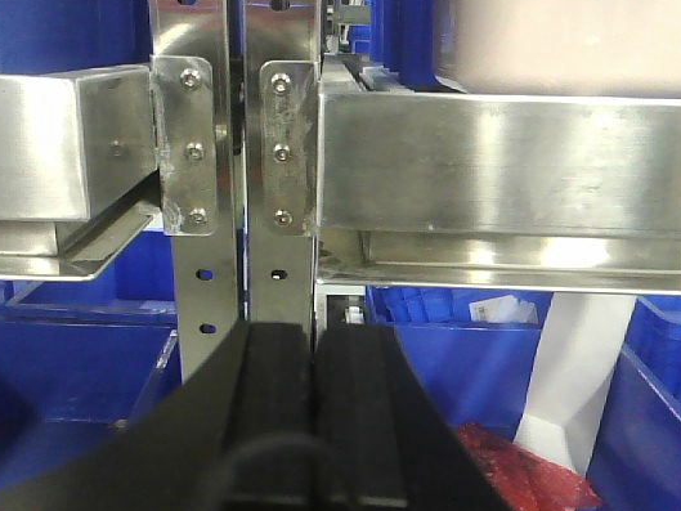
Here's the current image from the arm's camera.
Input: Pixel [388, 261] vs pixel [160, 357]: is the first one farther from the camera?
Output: No
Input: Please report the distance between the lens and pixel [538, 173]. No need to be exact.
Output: The distance from the camera to pixel [538, 173] is 302 millimeters.
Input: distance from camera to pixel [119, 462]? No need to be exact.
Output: Judging by eye, pixel [119, 462] is 69 millimeters from the camera.
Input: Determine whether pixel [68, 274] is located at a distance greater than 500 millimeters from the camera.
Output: No
